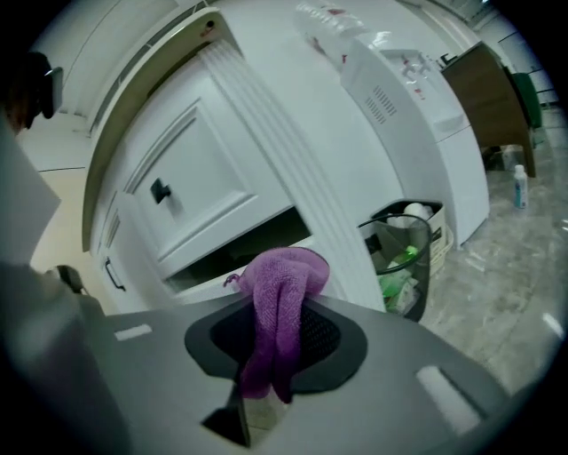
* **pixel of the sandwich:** not in this picture
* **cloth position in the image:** <284, 271>
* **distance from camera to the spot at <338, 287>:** 15.9cm
